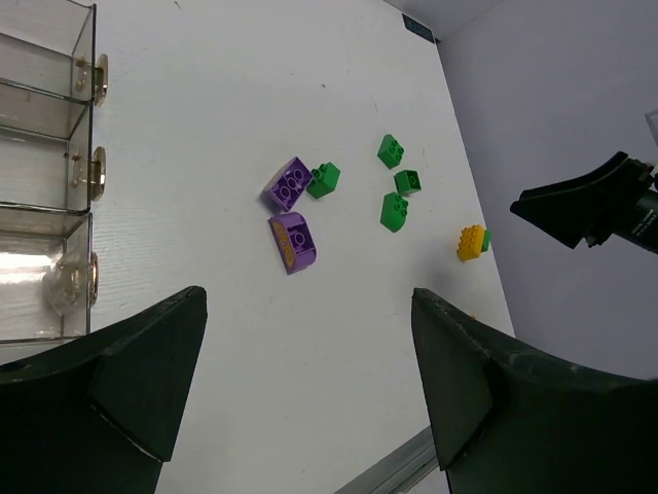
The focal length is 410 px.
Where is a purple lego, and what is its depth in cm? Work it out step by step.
Position in the image: (289, 226)
Edges: (284, 214), (304, 267)
Apparent size = √((304 − 284)² + (267 − 214)²) = 57 px
Actual size ≈ 6.0 cm
Depth = focal length × actual size / apparent size = 410 × 6.0 / 57 = 43.2 cm
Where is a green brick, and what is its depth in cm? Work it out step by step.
Position in the image: (392, 151)
Edges: (382, 143), (400, 161)
Apparent size = √((400 − 382)² + (161 − 143)²) = 25 px
Actual size ≈ 3.8 cm
Depth = focal length × actual size / apparent size = 410 × 3.8 / 25 = 62.3 cm
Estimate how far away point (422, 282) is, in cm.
60.5
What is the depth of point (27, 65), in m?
0.311
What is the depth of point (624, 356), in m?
0.697
